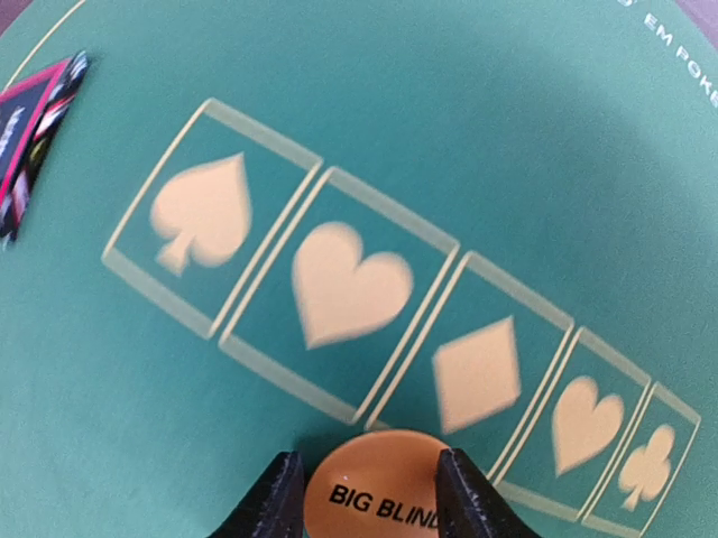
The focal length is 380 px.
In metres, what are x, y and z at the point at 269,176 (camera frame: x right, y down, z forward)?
(-0.026, -0.025, 0.101)

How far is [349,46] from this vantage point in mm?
108

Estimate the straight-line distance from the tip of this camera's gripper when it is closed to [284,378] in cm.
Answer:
3.4

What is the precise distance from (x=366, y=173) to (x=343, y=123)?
0.66 inches

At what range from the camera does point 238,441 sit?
0.093 metres

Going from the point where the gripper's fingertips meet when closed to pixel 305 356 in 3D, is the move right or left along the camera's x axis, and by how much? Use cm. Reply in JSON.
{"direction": "left", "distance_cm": 1.7}

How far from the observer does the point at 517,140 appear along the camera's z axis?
11.0cm

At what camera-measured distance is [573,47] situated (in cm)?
11.8

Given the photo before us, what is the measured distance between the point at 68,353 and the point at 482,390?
0.125 m

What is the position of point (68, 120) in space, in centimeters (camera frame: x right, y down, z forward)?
(-10.2, -5.0, 9.7)

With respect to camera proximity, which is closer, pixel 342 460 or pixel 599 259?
pixel 342 460

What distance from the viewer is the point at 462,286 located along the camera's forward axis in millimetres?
103

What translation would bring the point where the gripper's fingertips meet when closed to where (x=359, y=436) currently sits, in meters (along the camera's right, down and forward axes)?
(-0.003, -0.011, -0.001)

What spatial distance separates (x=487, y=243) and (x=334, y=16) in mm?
90

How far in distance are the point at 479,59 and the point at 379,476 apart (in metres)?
0.132

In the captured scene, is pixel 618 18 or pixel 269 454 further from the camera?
pixel 618 18

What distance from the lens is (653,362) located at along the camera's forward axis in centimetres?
10.8

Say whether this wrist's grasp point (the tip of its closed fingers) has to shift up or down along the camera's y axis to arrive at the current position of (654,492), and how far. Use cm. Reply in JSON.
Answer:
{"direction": "down", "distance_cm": 3.7}

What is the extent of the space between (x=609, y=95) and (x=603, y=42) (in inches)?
1.19

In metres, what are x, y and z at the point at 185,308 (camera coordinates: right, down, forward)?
(-0.049, 0.011, 0.095)

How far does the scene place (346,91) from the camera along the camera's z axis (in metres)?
0.106

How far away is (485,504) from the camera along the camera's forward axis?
64 mm

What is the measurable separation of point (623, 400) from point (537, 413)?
3.7 cm

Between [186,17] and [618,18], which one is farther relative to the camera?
[618,18]

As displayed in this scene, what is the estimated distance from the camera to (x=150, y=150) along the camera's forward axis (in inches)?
3.89
